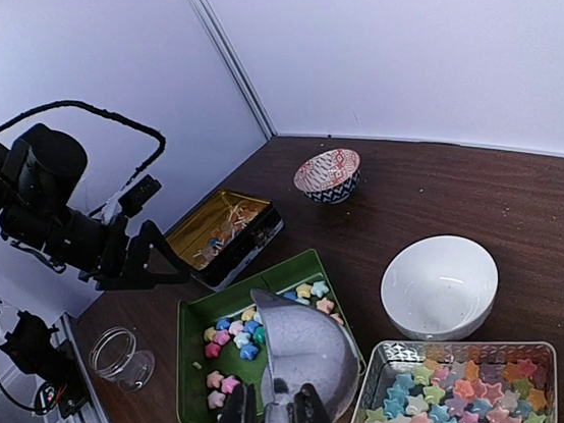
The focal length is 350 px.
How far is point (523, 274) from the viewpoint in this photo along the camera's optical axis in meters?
0.325

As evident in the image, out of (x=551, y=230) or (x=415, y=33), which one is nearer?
(x=551, y=230)

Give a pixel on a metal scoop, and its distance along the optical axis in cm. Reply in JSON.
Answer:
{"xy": [311, 342], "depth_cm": 11.7}

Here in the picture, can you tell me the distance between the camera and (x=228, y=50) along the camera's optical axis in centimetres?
83.3

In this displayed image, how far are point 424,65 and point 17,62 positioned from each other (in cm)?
79.0

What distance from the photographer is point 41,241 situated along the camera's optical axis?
0.922 feet

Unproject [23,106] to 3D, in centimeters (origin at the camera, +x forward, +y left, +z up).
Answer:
(55.0, 52.9, 21.8)

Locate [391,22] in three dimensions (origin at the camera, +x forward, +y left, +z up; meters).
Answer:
(0.514, -0.190, 0.322)

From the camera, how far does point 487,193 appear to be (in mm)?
443

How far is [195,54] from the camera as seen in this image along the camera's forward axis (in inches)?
31.25

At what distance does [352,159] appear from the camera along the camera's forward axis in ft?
1.898

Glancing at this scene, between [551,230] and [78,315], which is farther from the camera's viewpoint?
[78,315]

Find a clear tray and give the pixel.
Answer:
(458, 346)

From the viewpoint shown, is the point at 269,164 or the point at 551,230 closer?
the point at 551,230

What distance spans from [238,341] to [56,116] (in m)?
0.590

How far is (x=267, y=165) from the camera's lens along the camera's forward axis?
805 millimetres

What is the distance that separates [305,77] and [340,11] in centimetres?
20.1

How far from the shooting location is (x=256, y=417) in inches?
2.84

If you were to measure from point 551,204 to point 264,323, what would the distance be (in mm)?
449
